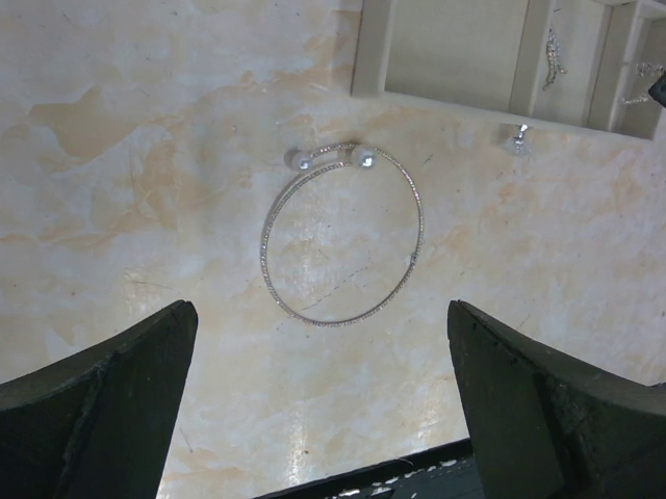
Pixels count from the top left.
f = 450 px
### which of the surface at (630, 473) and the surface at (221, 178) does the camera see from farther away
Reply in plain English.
Looks like the surface at (221, 178).

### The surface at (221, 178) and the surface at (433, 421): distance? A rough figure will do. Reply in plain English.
Best guess: 10 inches.

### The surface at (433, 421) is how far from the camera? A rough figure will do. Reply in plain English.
Roughly 14 inches.

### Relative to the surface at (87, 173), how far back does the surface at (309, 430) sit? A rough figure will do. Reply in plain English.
It's 4 inches farther away.

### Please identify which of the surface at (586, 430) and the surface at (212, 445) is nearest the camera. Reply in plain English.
The surface at (586, 430) is closer to the camera.

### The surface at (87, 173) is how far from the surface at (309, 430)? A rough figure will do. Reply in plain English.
Just about 8 inches.

